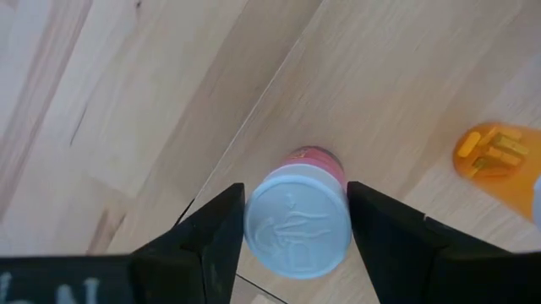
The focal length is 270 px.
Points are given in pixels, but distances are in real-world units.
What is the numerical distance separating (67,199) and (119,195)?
5.1cm

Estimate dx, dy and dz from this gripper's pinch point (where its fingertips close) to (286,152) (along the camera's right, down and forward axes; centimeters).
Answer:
(0.0, -1.8, 6.3)

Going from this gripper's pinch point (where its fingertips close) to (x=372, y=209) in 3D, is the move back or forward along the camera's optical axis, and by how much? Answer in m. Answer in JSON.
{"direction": "back", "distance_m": 0.025}

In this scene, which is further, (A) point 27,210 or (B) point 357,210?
(A) point 27,210

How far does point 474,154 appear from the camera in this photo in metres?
0.154

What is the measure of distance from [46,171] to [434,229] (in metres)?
0.290

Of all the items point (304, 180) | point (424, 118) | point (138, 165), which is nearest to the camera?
point (304, 180)

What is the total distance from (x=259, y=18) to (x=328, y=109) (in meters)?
0.087

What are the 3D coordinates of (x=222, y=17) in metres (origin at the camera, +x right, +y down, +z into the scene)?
(-0.033, -0.096, 0.195)

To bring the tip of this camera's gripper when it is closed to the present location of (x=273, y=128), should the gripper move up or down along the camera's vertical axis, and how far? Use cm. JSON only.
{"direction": "up", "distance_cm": 3.2}

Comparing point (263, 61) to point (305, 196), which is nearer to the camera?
point (305, 196)

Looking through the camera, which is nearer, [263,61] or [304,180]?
[304,180]

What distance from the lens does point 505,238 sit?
0.589ft

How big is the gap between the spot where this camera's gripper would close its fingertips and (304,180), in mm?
20

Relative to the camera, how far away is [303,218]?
9.3 cm

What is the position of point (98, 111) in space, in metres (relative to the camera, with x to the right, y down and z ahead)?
(-0.138, -0.032, 0.219)

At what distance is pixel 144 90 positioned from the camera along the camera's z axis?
0.212 meters

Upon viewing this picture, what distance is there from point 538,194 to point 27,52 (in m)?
0.330

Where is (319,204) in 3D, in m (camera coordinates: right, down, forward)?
(0.017, 0.018, 0.092)

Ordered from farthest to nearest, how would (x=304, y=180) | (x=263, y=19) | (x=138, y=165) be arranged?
(x=138, y=165) > (x=263, y=19) > (x=304, y=180)

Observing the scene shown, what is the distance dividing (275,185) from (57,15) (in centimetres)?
22.3

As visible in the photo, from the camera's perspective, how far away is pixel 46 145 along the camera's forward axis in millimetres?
230

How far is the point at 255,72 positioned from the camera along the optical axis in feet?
0.667

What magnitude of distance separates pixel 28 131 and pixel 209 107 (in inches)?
6.21

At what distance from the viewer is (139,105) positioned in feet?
0.706

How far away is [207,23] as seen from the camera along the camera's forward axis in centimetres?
19.6

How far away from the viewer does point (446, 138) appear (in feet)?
0.544
